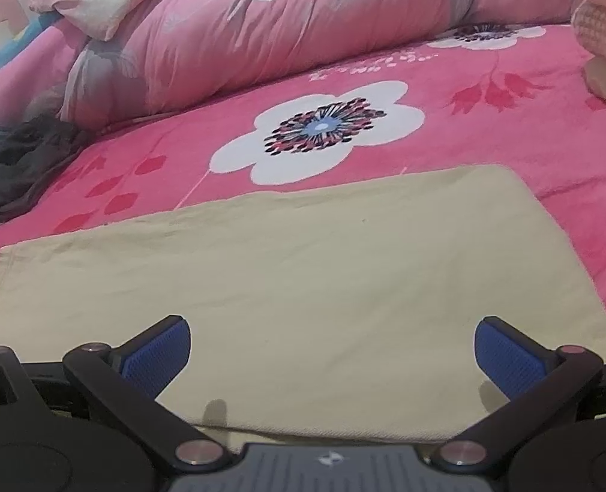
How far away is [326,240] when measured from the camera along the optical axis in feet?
0.899

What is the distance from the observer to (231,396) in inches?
7.48

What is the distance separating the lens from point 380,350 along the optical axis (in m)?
0.193

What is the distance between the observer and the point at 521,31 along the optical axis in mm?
669

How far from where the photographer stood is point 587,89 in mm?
439

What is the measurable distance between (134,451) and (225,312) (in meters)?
0.184

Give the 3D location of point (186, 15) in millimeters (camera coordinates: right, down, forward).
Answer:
(-196, -373, 648)

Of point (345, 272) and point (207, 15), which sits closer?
point (345, 272)

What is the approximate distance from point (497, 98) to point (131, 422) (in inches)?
20.12

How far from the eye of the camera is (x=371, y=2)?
64.4 cm

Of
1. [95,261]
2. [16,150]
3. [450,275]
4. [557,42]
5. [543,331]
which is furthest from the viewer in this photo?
[16,150]

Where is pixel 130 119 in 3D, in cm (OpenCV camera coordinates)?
(-32.0, -22.7, 76.1)

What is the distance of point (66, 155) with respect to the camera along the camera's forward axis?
706 mm

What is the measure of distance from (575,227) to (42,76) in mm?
864

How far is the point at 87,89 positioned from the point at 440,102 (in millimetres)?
589

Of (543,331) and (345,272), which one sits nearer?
(543,331)

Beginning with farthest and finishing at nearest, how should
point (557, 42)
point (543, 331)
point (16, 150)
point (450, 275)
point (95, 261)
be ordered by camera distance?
point (16, 150) > point (557, 42) > point (95, 261) > point (450, 275) > point (543, 331)

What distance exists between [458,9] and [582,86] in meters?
0.346

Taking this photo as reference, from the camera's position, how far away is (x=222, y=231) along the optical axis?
316 millimetres

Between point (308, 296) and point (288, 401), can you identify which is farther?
point (308, 296)

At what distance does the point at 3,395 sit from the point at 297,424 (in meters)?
0.121

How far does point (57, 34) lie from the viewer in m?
0.677

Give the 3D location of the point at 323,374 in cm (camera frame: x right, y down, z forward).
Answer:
(0.8, 5.5, 18.7)
